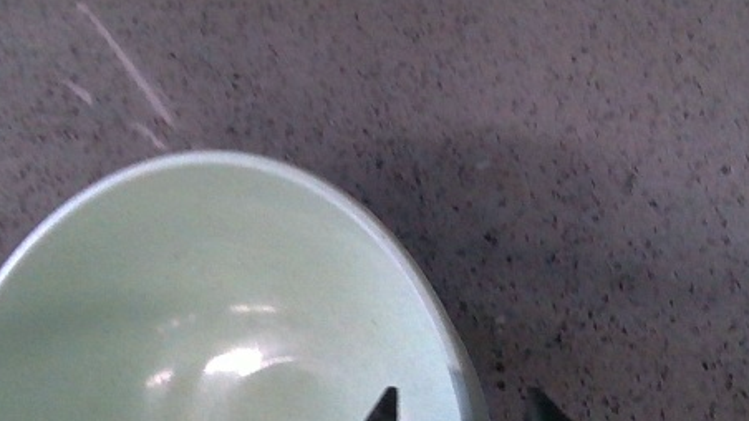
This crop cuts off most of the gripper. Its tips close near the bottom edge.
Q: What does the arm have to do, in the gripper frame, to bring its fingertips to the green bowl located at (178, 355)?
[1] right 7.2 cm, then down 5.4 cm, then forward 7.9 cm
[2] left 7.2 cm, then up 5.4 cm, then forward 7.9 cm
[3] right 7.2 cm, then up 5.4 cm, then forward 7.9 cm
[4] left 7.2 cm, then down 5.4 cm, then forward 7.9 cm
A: [4] left 7.2 cm, then down 5.4 cm, then forward 7.9 cm
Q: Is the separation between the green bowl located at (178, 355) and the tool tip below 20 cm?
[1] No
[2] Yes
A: [2] Yes
